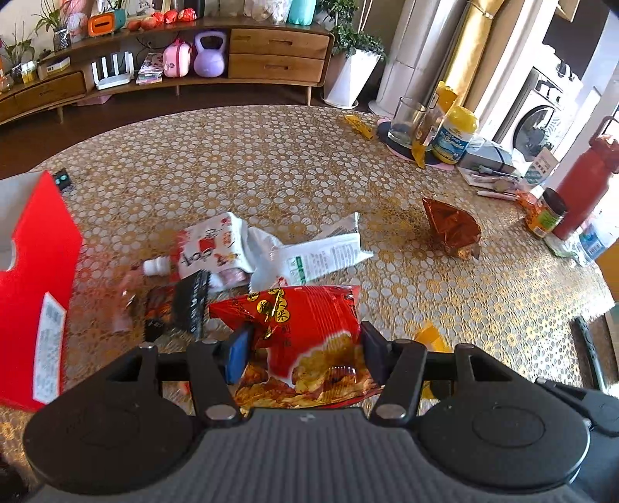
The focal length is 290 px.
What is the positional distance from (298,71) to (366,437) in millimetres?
1626

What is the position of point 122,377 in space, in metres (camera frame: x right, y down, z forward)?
(-0.059, 0.038, 0.073)

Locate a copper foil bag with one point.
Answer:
(453, 232)

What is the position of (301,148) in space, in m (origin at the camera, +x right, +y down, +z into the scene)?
(-0.007, -0.169, 0.423)

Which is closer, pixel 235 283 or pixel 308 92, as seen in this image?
pixel 235 283

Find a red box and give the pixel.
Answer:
(35,279)

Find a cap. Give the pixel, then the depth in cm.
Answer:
[156, 266], 25.0 cm

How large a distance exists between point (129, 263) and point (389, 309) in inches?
10.84

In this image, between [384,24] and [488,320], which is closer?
[488,320]

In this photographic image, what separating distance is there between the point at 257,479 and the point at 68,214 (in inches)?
12.51

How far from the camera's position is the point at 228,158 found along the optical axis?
0.382m

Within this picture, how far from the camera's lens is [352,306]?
0.142 meters

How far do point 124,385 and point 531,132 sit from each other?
223.8 centimetres

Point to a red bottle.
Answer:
(584, 186)

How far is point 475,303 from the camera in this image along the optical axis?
1.021 ft

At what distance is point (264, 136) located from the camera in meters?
0.428

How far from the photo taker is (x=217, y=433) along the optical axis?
54mm

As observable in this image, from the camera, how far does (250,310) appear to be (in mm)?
142

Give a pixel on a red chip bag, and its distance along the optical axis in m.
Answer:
[310, 337], 0.129 m

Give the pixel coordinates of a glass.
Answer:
(406, 120)

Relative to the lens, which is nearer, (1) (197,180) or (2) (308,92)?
(1) (197,180)

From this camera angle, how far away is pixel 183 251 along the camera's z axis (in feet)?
0.838

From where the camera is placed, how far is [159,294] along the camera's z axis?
222 mm
